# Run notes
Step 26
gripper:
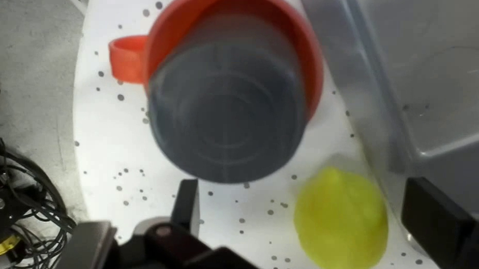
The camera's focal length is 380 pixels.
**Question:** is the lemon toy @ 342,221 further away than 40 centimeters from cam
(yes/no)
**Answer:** No

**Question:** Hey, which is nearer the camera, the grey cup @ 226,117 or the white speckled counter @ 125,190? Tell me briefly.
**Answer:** Should be the grey cup.

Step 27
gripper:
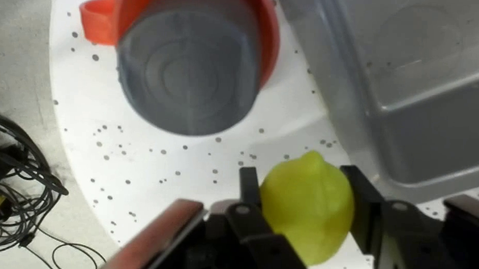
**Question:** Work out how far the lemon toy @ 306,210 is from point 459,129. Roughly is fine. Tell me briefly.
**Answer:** It comes to 13 centimeters.

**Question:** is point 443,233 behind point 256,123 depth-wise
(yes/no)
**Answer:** No

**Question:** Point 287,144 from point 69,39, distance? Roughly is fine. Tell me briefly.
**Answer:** About 12 centimeters, straight-line.

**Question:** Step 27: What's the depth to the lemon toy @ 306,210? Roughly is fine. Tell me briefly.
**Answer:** Somewhere near 14 centimeters.

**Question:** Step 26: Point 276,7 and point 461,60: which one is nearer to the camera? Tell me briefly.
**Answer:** Point 276,7 is the nearer one.

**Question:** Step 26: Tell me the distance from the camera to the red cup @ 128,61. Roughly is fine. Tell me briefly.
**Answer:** Maybe 13 centimeters.

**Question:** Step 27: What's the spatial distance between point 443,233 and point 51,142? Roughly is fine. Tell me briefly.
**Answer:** Close to 98 centimeters.

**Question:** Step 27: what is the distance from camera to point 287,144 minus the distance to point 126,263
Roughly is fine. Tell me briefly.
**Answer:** 10 centimeters more distance.

